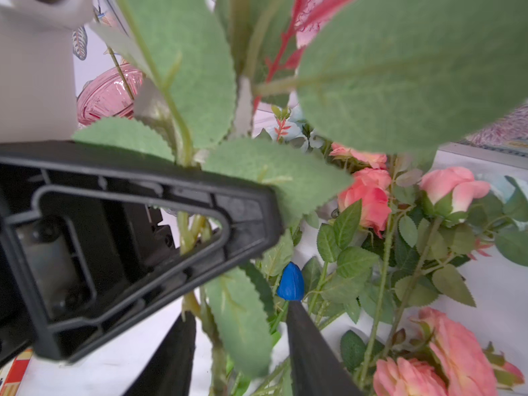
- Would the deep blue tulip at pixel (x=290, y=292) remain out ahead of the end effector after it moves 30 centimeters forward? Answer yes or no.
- no
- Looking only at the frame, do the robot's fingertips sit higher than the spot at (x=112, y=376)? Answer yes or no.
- yes
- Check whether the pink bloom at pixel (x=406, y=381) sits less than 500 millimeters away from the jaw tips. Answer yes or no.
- yes
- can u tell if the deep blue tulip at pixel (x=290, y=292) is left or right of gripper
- right
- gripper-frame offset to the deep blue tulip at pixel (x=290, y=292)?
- 6.0 centimeters to the right, then 13.2 centimeters down, then 13.0 centimeters forward
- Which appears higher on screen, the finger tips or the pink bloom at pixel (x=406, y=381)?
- the finger tips
